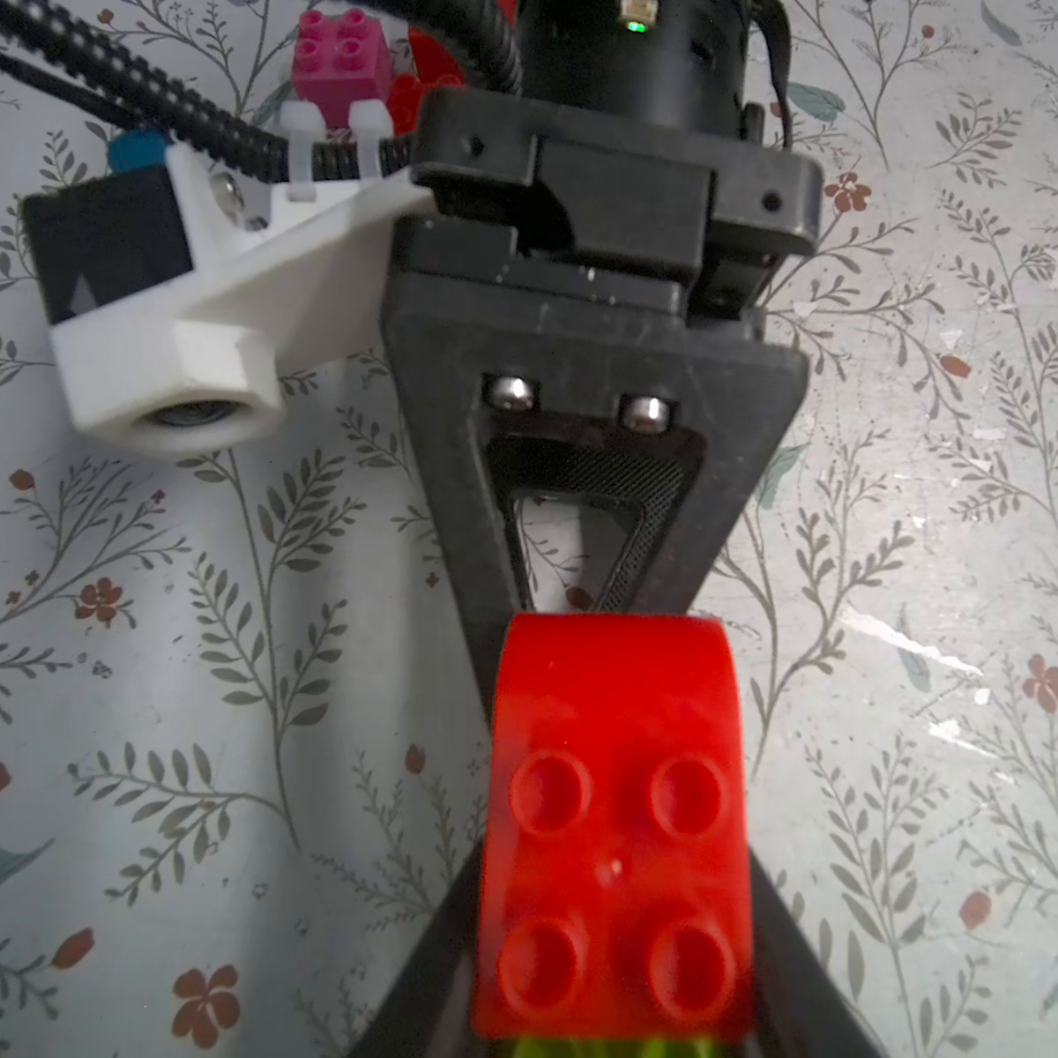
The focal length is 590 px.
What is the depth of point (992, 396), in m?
0.203
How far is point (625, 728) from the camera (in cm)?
7.5
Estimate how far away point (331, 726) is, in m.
0.165
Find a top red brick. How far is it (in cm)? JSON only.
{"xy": [613, 825], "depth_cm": 7.1}
